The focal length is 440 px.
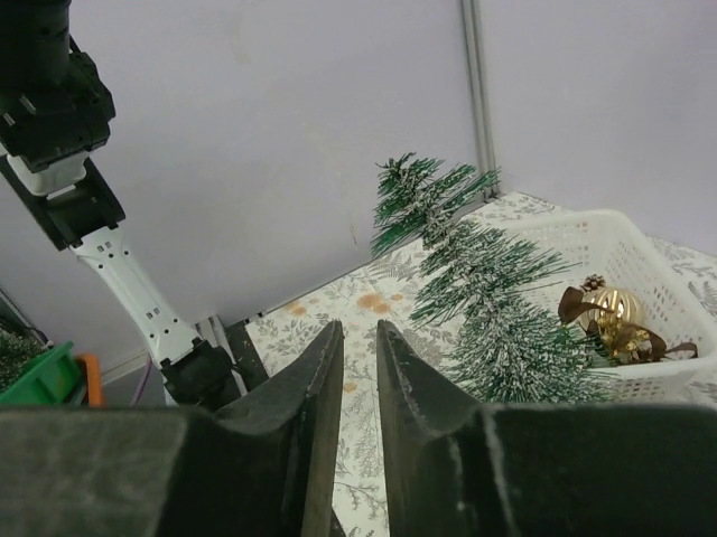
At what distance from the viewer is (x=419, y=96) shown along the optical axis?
94.8cm

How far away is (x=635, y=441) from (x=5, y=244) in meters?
0.925

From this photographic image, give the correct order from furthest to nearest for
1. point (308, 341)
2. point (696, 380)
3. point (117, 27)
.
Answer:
point (117, 27), point (696, 380), point (308, 341)

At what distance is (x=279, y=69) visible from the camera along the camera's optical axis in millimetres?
804

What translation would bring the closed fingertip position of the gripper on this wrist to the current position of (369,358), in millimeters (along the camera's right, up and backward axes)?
(12, -119, -561)

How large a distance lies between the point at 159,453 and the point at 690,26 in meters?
0.799

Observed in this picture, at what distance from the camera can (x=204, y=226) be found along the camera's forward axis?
2.808ft

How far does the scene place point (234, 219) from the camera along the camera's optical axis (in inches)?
34.56

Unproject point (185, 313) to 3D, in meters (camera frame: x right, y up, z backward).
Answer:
(-0.371, -0.085, -0.913)

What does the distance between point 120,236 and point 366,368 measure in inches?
15.53

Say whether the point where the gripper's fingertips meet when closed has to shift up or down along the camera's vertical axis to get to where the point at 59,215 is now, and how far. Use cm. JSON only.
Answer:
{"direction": "up", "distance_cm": 8.1}

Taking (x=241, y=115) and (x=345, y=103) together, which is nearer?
(x=241, y=115)

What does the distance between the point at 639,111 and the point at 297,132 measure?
1.962ft

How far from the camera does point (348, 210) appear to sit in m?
0.981

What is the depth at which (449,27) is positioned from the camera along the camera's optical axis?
2.994 feet

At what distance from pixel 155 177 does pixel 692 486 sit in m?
0.871

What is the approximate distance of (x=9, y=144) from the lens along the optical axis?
32.4 centimetres

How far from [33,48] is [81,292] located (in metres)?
0.636

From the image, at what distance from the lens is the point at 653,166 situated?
0.723m

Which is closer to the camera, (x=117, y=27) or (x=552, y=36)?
(x=117, y=27)

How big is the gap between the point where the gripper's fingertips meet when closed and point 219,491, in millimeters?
105

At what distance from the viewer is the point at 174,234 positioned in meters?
0.837

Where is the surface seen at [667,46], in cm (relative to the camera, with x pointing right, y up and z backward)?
(43.7, 32.6, -62.3)

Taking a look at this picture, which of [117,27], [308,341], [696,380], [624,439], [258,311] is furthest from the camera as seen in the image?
[258,311]

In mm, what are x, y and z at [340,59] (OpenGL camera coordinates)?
(-44, 414, -845)

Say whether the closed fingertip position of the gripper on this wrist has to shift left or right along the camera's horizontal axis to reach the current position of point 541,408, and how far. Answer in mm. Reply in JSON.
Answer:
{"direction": "right", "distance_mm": 16}

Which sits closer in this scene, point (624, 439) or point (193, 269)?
point (624, 439)
